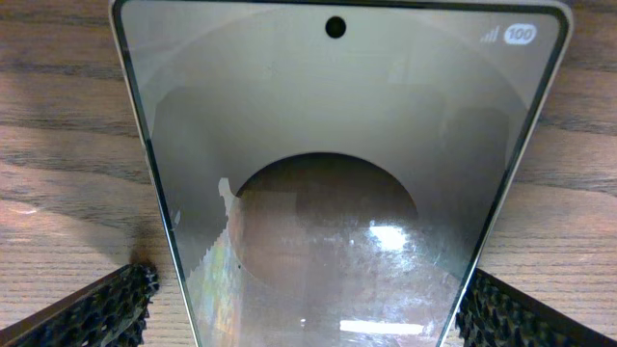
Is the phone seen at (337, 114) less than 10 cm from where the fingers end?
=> Yes
